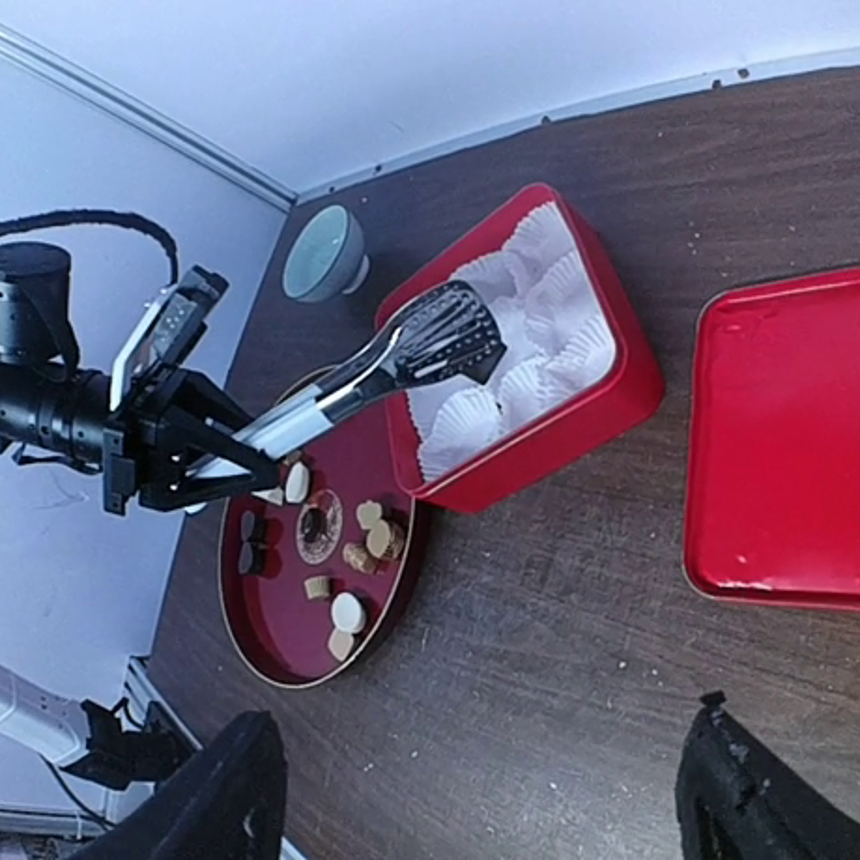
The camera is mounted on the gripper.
- Is the red box seen at (623, 401) placed to the right of the hand? (Y/N)
- Y
- quick one: does the red box seen at (623, 401) move right or left to get to the red lid?
- Right
- Does moving the gripper forward 0.67 metres result in the fingertips passing the red box seen at (623, 401)? (Y/N)
- Y
